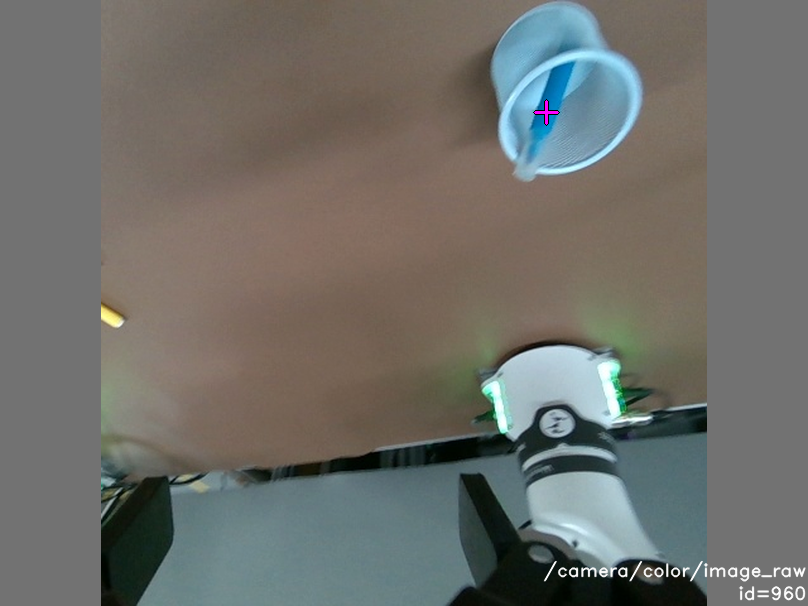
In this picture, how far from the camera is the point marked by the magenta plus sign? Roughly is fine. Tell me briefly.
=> Close to 36 centimetres.
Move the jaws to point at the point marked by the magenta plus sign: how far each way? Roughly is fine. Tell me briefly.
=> Roughly 16 centimetres to the right and 18 centimetres up.
